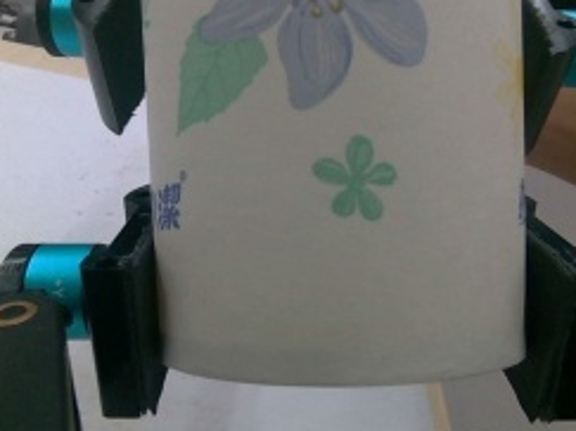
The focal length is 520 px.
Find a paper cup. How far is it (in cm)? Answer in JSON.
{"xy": [333, 152], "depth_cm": 5.6}
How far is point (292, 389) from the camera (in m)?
0.253
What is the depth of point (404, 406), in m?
0.258
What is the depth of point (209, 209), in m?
0.061
